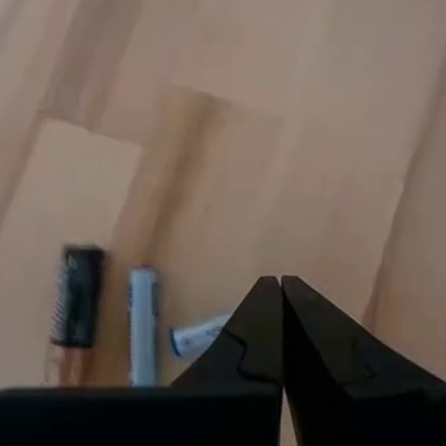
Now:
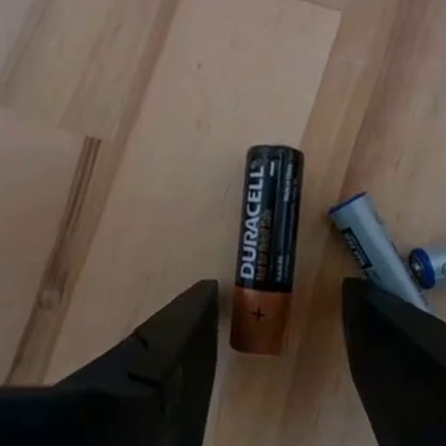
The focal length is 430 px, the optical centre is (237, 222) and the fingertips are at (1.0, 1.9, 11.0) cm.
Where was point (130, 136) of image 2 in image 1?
out of view
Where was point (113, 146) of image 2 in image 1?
out of view
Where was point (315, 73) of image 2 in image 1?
[123, 189]
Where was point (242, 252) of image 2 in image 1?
[54, 320]
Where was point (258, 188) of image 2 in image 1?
[65, 277]
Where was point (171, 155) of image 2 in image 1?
[23, 248]
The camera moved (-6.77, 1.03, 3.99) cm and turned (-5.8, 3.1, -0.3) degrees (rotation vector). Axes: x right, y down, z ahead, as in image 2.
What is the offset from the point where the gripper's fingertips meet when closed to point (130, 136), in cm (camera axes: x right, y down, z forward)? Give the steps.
Same point in image 1: out of view, so can't triangulate
Depth by eye ≈ 10.9 cm
Right of the camera = (x − centre x) × depth / focal length = (130 − 237) × 10.9 / 430 = -2.7 cm
Down from the camera = (y − centre y) × depth / focal length = (136 − 222) × 10.9 / 430 = -2.2 cm
From the fingertips = (right, down, depth) − fingertips = (-2.7, -2.2, 10.9) − (1.0, 1.9, 11.0) = (-3.7, -4.1, -0.1) cm
Would the fingertips close on that exact spot? no
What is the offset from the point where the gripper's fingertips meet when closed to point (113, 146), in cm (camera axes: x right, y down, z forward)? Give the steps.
Same point in image 1: out of view, so can't triangulate
Depth by eye ≈ 10.9 cm
Right of the camera = (x − centre x) × depth / focal length = (113 − 237) × 10.9 / 430 = -3.1 cm
Down from the camera = (y − centre y) × depth / focal length = (146 − 222) × 10.9 / 430 = -1.9 cm
From the fingertips = (right, down, depth) − fingertips = (-3.1, -1.9, 10.9) − (1.0, 1.9, 11.0) = (-4.1, -3.8, -0.1) cm
Would the fingertips close on that exact spot? no
